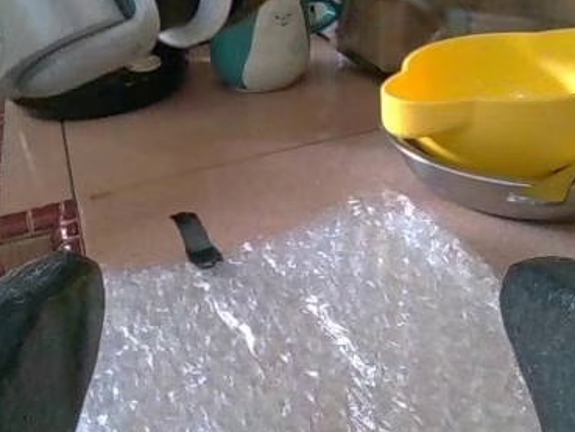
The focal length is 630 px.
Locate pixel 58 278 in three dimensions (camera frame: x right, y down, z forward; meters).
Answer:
(-0.031, 0.009, 0.084)

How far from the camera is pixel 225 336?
224 millimetres

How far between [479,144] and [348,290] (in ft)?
0.334

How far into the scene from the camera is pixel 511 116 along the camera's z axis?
279 millimetres

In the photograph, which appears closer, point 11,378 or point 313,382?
point 11,378

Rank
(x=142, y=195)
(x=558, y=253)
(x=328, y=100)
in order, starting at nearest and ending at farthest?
(x=558, y=253) < (x=142, y=195) < (x=328, y=100)

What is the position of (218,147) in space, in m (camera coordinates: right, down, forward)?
(-0.046, -0.044, 0.410)

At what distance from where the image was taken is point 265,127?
43.0 centimetres

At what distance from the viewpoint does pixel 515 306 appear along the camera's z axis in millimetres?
98

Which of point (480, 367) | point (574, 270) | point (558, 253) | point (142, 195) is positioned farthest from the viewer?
point (142, 195)

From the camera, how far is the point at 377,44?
1.524 feet

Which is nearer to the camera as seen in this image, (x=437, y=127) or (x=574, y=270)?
(x=574, y=270)

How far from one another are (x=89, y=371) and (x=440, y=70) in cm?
29.3

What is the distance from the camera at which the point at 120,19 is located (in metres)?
0.225

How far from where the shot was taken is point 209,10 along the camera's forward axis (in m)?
0.255

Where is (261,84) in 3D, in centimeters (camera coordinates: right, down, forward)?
(-2.1, -9.9, 48.0)

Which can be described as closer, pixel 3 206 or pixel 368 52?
pixel 3 206

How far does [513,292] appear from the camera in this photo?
0.099m

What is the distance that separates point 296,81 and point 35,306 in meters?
0.445

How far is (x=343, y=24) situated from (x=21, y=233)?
293mm

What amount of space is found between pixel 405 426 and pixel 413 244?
0.100 meters

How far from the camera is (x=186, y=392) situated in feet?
0.660

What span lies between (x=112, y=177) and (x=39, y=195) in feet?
0.147
